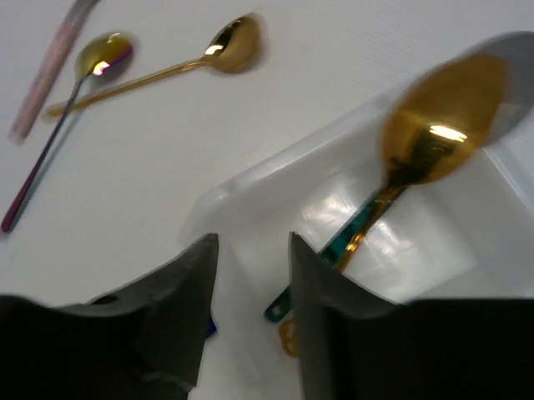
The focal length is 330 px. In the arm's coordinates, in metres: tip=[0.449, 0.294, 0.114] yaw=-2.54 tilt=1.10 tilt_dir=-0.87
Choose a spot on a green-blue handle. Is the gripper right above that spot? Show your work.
Green-blue handle: pixel (332, 252)
Going straight down, the gripper lands at: (282, 252)
Error right in the image ≈ 0.035 m
Error up in the image ≈ -0.002 m
Image right, in the arm's axes = (cos(yaw), sin(yaw)) = (cos(-2.54), sin(-2.54)) = (-0.824, -0.566)
Image up, in the arm's axes = (-sin(yaw), cos(yaw)) = (0.566, -0.824)
Move = error right * image right + error up * image up = 0.035 * (-0.824, -0.566) + (-0.002) * (0.566, -0.824) = (-0.030, -0.018) m
Goal = tip + move = (0.449, 0.294) + (-0.030, -0.018) = (0.419, 0.276) m
Length of the move = sqrt((-0.030)^2 + (-0.018)^2) = 0.035 m
Lined up (within 0.02 m)? 0.035 >= 0.02, so no
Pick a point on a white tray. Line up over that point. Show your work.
White tray: pixel (456, 237)
Going straight down, the gripper lands at: (282, 252)
Error right in the image ≈ 0.117 m
Error up in the image ≈ 0.010 m
Image right, in the arm's axes = (cos(yaw), sin(yaw)) = (cos(-2.54), sin(-2.54)) = (-0.824, -0.566)
Image up, in the arm's axes = (-sin(yaw), cos(yaw)) = (0.566, -0.824)
Move = error right * image right + error up * image up = 0.117 * (-0.824, -0.566) + 0.010 * (0.566, -0.824) = (-0.091, -0.074) m
Goal = tip + move = (0.449, 0.294) + (-0.091, -0.074) = (0.358, 0.220) m
Length of the move = sqrt((-0.091)^2 + (-0.074)^2) = 0.117 m
Lined up before moving (within 0.02 m)? 0.117 >= 0.02, so no
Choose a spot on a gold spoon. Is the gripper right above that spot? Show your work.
Gold spoon: pixel (232, 49)
Going straight down, the gripper lands at: (282, 252)
Error right in the image ≈ -0.034 m
Error up in the image ≈ 0.153 m
Image right, in the arm's axes = (cos(yaw), sin(yaw)) = (cos(-2.54), sin(-2.54)) = (-0.824, -0.566)
Image up, in the arm's axes = (-sin(yaw), cos(yaw)) = (0.566, -0.824)
Move = error right * image right + error up * image up = -0.034 * (-0.824, -0.566) + 0.153 * (0.566, -0.824) = (0.115, -0.107) m
Goal = tip + move = (0.449, 0.294) + (0.115, -0.107) = (0.564, 0.187) m
Length of the move = sqrt(0.115^2 + (-0.107)^2) = 0.157 m
Lined up (within 0.02 m)? 0.157 >= 0.02, so no
